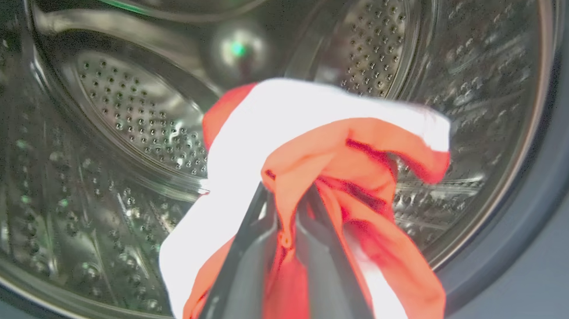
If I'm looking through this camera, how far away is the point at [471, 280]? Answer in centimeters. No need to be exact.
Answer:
18
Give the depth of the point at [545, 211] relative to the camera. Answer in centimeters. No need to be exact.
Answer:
15
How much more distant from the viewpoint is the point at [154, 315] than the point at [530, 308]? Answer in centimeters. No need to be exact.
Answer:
9
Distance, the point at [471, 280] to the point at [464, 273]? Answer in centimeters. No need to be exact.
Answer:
1
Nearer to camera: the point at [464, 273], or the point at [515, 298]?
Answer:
point at [515, 298]
